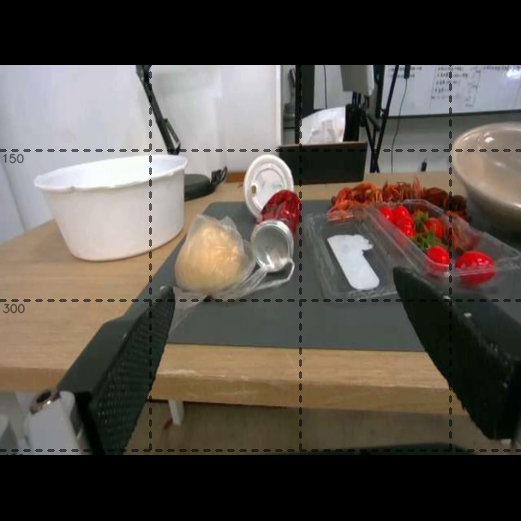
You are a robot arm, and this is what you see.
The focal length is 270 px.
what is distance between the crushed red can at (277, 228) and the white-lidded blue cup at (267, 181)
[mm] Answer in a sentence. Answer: My estimate is 168 mm.
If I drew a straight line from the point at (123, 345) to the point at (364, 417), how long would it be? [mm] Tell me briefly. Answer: Approximately 1210 mm.
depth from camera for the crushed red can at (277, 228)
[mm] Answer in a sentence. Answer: The depth is 316 mm.
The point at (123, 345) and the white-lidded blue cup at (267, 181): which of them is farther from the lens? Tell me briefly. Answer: the white-lidded blue cup at (267, 181)
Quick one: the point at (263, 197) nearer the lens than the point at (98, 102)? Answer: yes
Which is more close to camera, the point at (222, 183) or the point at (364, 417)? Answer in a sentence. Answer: The point at (222, 183) is closer.
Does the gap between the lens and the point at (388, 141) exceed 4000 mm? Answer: no
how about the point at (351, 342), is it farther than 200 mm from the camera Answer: yes
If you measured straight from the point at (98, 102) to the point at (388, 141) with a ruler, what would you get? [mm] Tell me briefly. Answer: Around 2534 mm.
